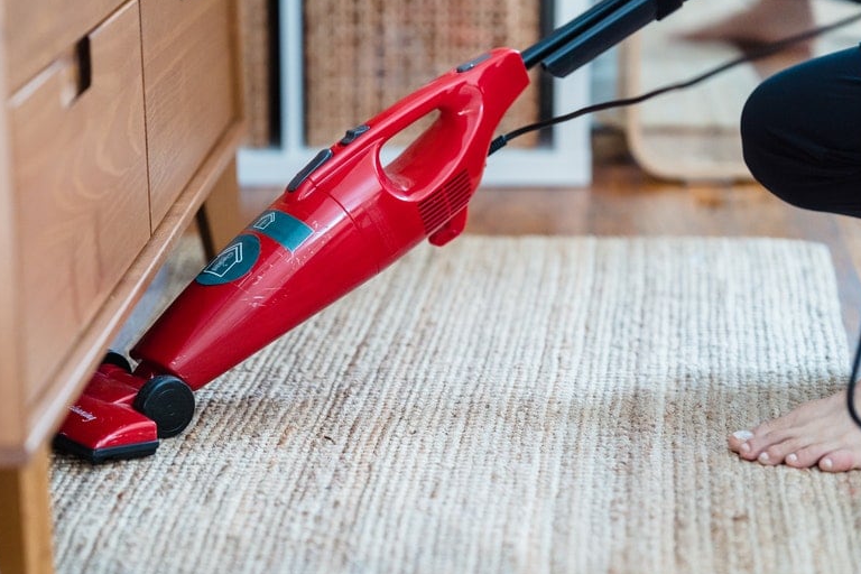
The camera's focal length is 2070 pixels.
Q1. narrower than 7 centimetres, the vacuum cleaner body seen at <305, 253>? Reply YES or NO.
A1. NO

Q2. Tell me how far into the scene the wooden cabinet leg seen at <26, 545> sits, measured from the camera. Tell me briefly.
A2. Roughly 160 centimetres from the viewpoint.

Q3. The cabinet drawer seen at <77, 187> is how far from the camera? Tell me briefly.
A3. About 168 centimetres from the camera.

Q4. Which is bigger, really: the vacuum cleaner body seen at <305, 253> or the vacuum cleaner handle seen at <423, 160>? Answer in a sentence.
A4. The bigger one is the vacuum cleaner body.

